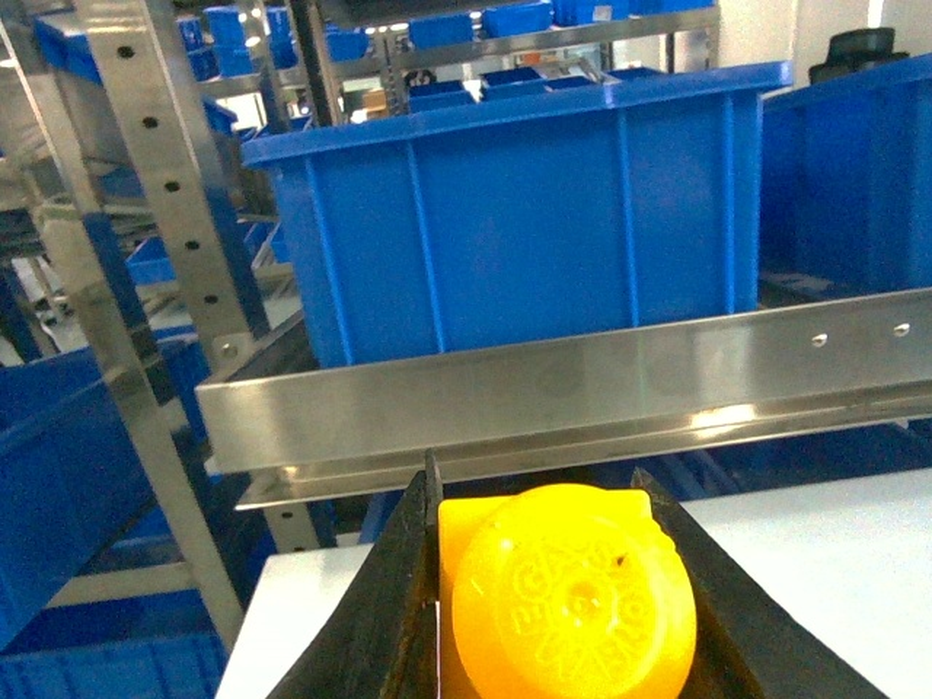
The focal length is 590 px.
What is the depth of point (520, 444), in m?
0.435
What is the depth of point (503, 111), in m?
0.350
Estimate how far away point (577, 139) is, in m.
0.363
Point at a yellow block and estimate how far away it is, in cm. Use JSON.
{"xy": [568, 603], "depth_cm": 6.4}
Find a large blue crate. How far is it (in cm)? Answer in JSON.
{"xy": [568, 211], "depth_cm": 37.8}
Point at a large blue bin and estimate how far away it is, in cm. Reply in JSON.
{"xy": [73, 479], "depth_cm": 60.5}
